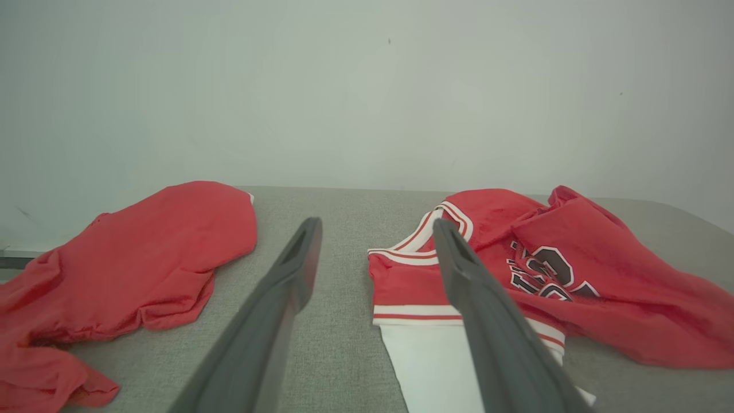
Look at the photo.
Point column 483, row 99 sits 24.0 inches from the camera.
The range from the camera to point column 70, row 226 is 25.4 inches.
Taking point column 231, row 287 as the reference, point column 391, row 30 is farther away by 10.8 inches.
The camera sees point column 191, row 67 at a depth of 20.7 inches.
